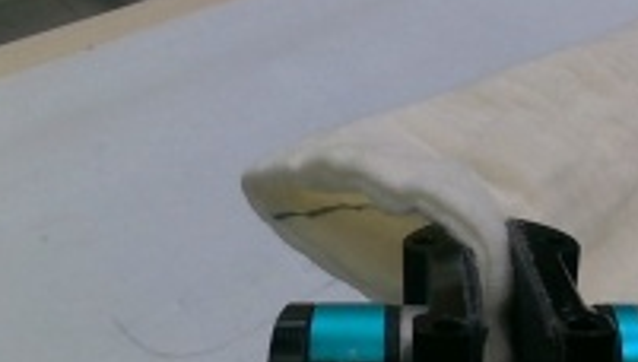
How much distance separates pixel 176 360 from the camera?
0.25m

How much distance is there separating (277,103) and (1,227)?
13.9cm

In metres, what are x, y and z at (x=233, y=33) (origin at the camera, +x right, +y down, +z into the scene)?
(-0.048, -0.086, 0.427)

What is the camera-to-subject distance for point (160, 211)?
0.31m

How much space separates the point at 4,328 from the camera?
26.4 centimetres

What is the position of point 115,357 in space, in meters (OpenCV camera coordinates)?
(-0.070, 0.062, 0.249)

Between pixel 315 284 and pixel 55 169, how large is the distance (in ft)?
0.46

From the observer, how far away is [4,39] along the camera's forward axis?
1.83 meters

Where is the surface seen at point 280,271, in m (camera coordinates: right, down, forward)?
(-0.014, 0.036, 0.276)

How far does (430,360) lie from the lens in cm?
7.4

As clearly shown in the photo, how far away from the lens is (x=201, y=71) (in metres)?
0.40

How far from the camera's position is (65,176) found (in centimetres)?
33.0

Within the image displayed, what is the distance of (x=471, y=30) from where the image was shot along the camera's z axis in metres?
0.42

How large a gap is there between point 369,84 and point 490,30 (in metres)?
0.10

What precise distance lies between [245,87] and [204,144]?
0.05m

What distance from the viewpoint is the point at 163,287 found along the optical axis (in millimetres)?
273

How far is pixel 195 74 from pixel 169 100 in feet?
0.08
